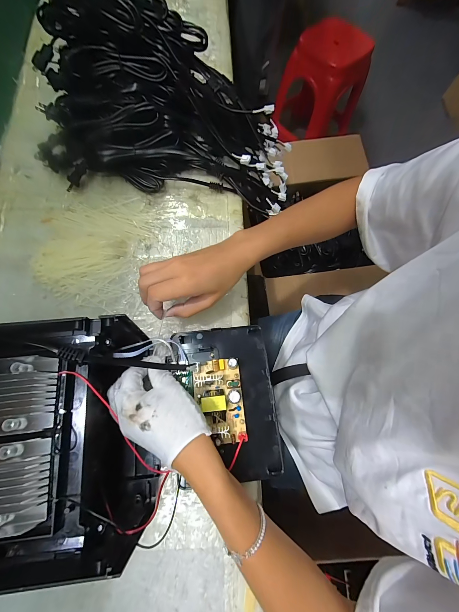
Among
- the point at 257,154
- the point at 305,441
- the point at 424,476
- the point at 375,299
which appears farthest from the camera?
the point at 257,154

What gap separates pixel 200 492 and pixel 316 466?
0.978 feet

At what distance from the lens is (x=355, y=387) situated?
0.314 metres

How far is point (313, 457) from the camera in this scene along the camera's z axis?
425 mm

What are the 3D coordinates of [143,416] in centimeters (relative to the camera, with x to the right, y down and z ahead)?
(-8.2, 10.6, 22.7)

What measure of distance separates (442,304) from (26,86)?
75.8 centimetres

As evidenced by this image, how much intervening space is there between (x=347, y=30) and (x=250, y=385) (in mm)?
1570

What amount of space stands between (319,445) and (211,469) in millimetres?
257

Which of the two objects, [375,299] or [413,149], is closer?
[375,299]

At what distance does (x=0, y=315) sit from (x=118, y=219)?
0.719 ft

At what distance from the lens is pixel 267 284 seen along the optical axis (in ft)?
2.334

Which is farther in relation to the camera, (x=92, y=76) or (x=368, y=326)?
(x=92, y=76)

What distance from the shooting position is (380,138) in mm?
1809

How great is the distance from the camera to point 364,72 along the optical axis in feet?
3.920

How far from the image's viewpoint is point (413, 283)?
259 millimetres

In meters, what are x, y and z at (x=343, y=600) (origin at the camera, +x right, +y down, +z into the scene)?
(0.113, 0.294, 0.233)

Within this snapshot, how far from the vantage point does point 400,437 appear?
0.227 meters

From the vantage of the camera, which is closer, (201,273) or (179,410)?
(179,410)

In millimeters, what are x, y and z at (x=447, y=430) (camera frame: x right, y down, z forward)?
(171, 100, 197)

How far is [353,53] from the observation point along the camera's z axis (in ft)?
3.690

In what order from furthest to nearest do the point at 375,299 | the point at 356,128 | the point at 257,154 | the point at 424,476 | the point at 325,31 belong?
the point at 356,128
the point at 325,31
the point at 257,154
the point at 375,299
the point at 424,476

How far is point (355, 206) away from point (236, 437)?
1.113ft

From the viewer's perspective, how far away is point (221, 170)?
17.34 inches
